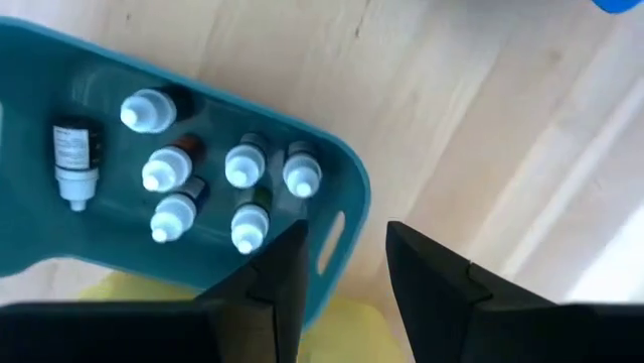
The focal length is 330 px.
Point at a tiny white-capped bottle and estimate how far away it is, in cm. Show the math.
Position in the image: (247, 155)
Edge pixels: (225, 161), (266, 161)
Span in pixels = 266 - 225 = 41 px
True span: about 1.8 cm
Distance from the camera = focal length * true span / span in pixels = 330 * 1.8 / 41 = 14.5 cm
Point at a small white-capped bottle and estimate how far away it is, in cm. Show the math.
Position in the image: (179, 207)
Edge pixels: (166, 197), (192, 223)
Span in pixels = sqrt((192 - 166)^2 + (223 - 197)^2) = 37 px
True span: about 1.7 cm
Distance from the camera = focal length * true span / span in pixels = 330 * 1.7 / 37 = 15.2 cm
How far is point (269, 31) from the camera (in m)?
0.161
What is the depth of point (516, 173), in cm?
19.8
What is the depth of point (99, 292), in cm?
15.7
